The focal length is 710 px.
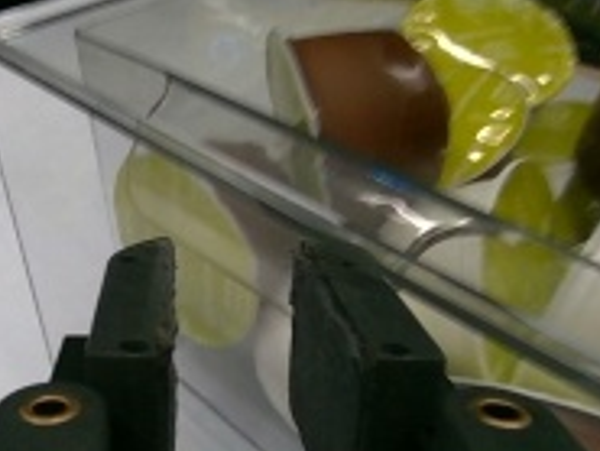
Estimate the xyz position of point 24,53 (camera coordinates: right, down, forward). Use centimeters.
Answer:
(-5.8, -3.6, 14.3)

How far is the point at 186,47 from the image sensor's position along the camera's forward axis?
183mm

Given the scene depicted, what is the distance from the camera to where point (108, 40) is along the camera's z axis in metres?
0.159

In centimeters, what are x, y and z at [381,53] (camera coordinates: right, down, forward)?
(1.7, -3.8, 16.6)

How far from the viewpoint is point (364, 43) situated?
16.7cm

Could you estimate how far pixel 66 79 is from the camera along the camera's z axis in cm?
13.2

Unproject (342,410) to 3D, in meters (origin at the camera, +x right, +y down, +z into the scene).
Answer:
(0.005, 0.021, 0.082)

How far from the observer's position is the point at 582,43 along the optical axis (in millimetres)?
243

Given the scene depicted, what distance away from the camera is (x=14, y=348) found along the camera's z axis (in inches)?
8.80

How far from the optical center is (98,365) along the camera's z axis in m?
0.073

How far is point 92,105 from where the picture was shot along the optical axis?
125 millimetres

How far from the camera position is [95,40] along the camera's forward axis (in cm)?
15.6

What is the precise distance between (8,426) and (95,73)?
98 millimetres
